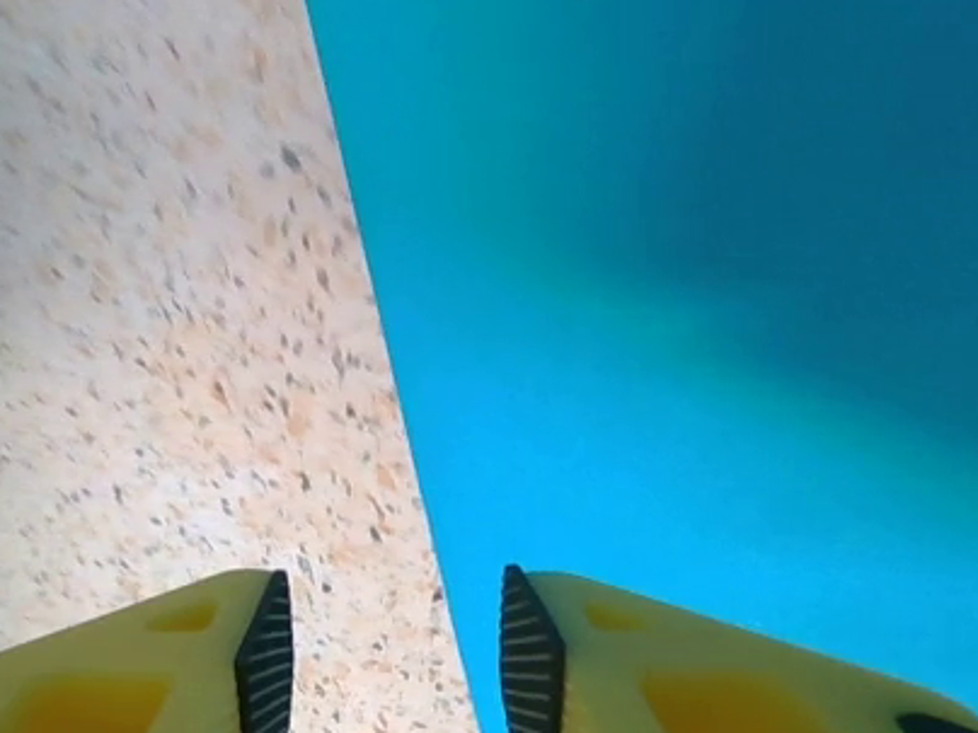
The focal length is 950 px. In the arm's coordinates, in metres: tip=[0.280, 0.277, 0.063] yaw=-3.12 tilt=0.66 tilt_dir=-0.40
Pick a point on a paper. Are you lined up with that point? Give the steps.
Paper: pixel (720, 160)
Where the gripper would land, going straight down: (622, 435)
Gap right in the image ≈ 0.012 m
Gap up in the image ≈ 0.041 m
Image right, in the arm's axes = (cos(yaw), sin(yaw)) = (cos(-3.12), sin(-3.12)) = (-1.000, -0.022)
Image up, in the arm's axes = (-sin(yaw), cos(yaw)) = (0.022, -1.000)
Move = gap right × image right + gap up × image up = 0.012 × (-1.000, -0.022) + 0.041 × (0.022, -1.000) = (-0.011, -0.041) m
New position = tip + move = (0.280, 0.277) + (-0.011, -0.041) = (0.269, 0.236) m
Distance to move = √((-0.011)² + (-0.041)²) = 0.042 m
Lined up (within 0.02 m)? 0.042 ≥ 0.02, so no
